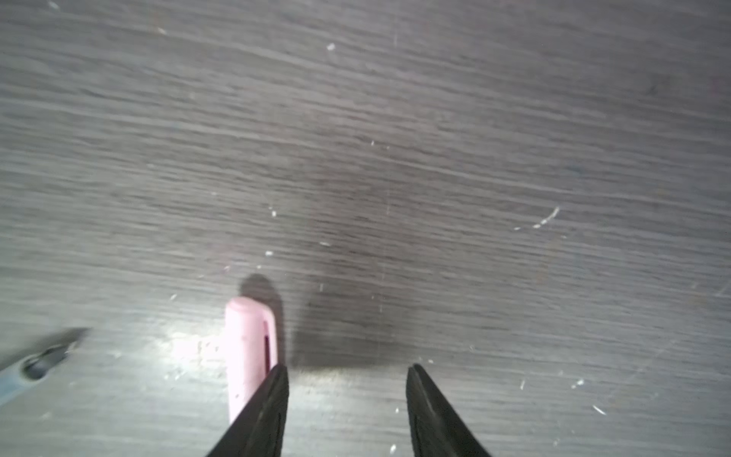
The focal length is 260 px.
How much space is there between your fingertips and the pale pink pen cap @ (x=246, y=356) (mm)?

roughly 39 millimeters

